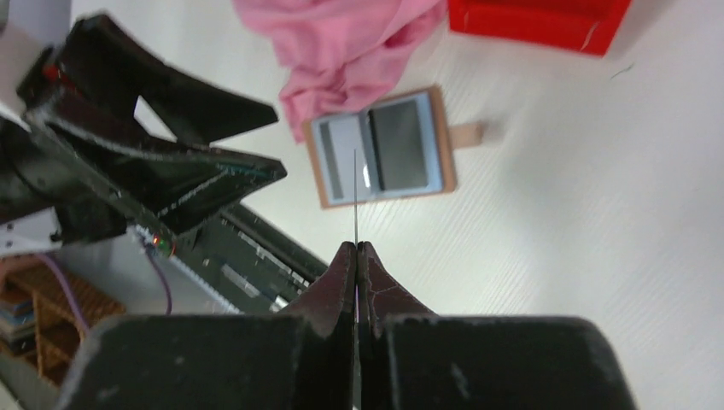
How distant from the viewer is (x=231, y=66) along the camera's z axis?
0.458 metres

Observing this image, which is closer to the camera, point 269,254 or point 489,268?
point 489,268

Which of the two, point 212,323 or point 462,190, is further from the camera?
point 462,190

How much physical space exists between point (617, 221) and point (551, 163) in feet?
0.234

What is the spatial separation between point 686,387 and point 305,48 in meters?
0.461

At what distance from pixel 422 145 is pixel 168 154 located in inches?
9.16

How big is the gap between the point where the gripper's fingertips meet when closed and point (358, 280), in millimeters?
47

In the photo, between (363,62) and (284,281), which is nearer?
(363,62)

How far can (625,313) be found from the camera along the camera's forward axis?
0.317m

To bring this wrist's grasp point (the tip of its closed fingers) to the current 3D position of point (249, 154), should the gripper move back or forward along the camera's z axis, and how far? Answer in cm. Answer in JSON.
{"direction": "forward", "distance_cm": 7.4}

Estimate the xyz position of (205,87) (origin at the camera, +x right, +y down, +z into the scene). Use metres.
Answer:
(-0.104, -0.080, 0.248)

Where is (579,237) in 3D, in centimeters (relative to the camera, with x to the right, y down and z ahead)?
(19.2, 2.7, 32.1)

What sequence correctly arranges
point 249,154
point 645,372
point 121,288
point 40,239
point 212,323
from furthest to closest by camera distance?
point 121,288 → point 40,239 → point 645,372 → point 249,154 → point 212,323

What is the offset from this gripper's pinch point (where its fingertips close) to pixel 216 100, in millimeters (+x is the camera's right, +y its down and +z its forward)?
(-98, -90, 104)

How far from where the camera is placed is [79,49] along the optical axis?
0.204 m

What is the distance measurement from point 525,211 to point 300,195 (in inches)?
9.92

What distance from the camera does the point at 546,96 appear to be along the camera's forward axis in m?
0.311

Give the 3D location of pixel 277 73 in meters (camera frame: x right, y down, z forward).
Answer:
(-0.097, -0.156, 0.430)

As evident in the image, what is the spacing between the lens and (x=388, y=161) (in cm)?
37.7

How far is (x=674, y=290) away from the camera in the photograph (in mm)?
297

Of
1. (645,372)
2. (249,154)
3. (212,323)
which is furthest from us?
(645,372)

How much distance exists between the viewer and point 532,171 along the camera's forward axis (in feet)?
1.075

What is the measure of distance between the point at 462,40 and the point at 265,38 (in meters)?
0.228

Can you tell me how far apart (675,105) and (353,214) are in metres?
0.298

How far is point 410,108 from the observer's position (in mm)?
357

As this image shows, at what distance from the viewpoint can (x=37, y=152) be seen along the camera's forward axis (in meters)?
0.196

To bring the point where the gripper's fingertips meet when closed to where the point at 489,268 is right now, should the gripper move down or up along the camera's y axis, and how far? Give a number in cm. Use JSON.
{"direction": "down", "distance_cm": 4.5}
